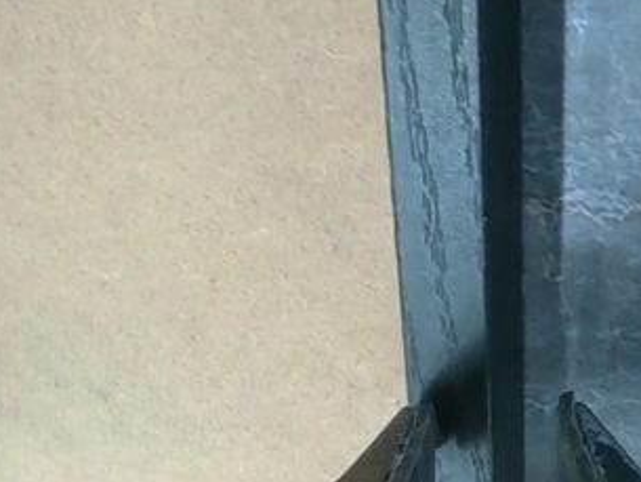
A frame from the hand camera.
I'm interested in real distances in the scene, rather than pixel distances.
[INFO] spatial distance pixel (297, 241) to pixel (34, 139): 5 cm
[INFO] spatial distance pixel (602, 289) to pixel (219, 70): 7 cm
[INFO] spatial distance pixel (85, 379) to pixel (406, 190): 9 cm
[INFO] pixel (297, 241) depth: 16 cm
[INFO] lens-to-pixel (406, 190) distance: 14 cm
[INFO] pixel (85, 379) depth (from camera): 20 cm
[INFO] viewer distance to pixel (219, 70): 15 cm
